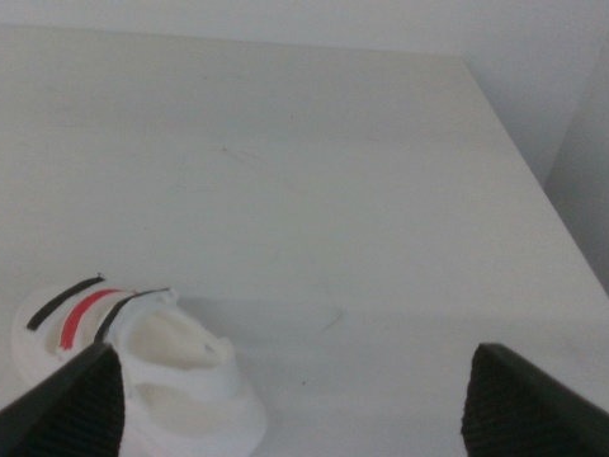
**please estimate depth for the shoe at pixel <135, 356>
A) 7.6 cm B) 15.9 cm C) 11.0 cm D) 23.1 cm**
D

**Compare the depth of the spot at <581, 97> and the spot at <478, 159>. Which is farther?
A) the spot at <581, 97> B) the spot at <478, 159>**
A

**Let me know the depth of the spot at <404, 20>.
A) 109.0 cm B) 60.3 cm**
B

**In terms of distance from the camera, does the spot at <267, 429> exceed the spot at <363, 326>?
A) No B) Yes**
A

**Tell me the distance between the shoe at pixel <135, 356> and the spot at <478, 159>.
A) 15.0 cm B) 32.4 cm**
B

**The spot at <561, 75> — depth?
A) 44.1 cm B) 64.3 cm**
B

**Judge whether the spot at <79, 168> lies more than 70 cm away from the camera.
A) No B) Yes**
A

